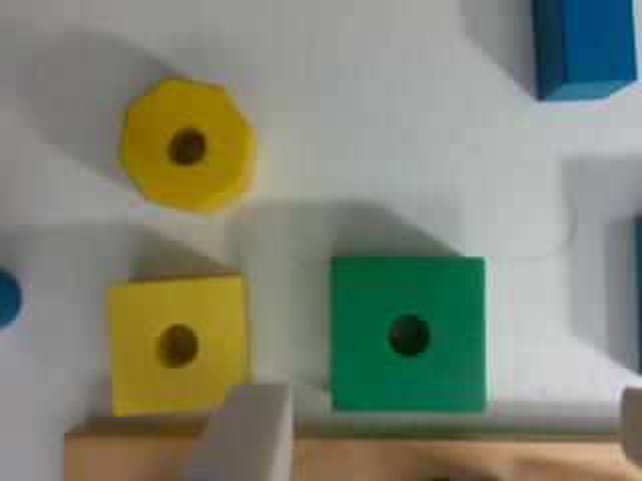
Question: What depth does the camera see the surface at (167, 237) at?
Answer: 268 millimetres.

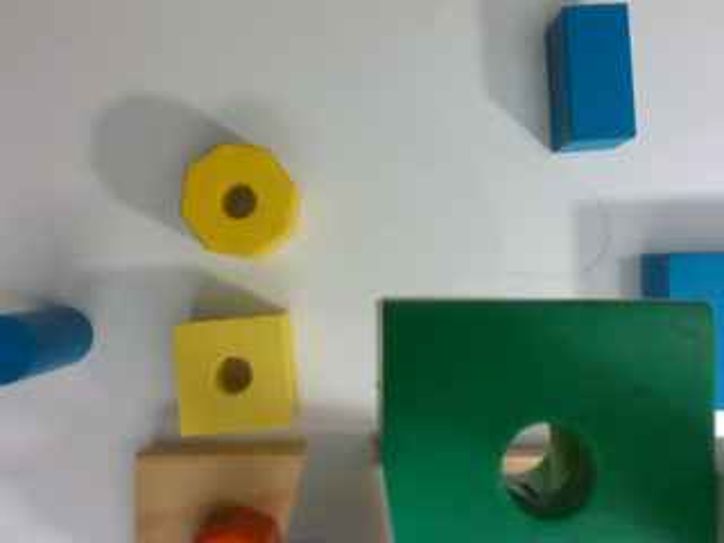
Question: What depth does the camera see the surface at (313, 385) at?
Answer: 339 millimetres.

